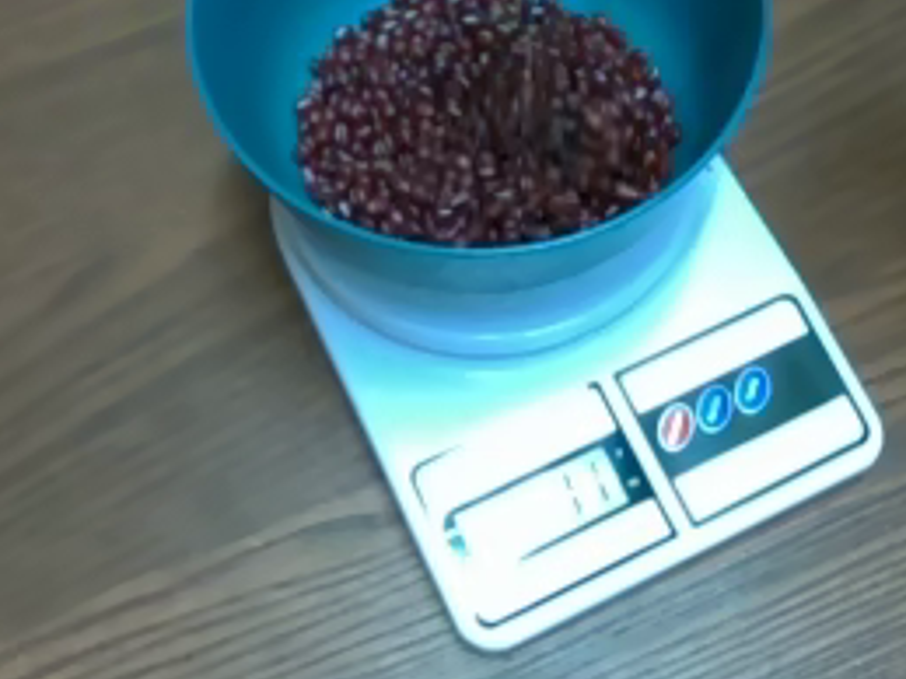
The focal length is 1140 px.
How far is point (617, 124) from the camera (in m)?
0.375
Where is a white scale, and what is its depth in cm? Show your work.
Pixel: (617, 411)
Edge pixels: (370, 436), (779, 245)
Size in pixels = √((779 − 370)² + (436 − 245)²) = 451 px
True size ≈ 15.1 cm
Depth = focal length × true size ÷ size in pixels = 1140 × 15.1 ÷ 451 = 38.2 cm
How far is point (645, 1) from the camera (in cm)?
38.4
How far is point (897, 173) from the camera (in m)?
0.424
